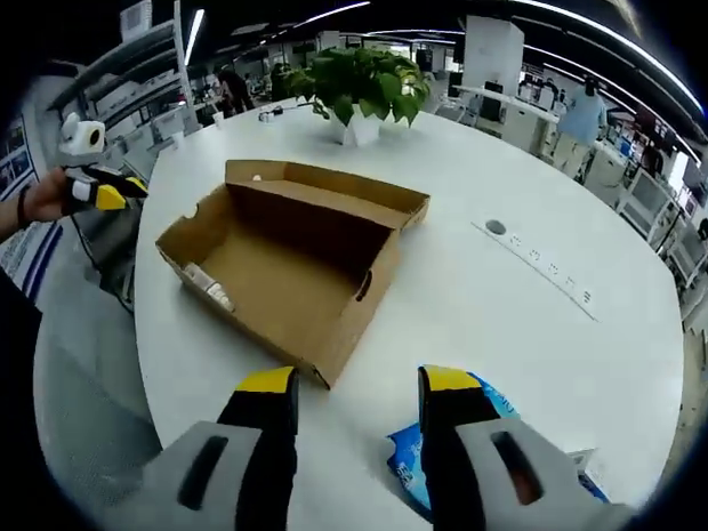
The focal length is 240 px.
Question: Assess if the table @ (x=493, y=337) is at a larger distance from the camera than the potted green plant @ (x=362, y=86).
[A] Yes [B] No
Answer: [B]

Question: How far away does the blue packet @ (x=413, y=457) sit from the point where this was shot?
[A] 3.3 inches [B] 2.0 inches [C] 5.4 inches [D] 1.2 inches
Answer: [C]

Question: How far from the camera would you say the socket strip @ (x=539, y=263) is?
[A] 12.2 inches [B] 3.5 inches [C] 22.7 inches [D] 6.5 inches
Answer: [A]

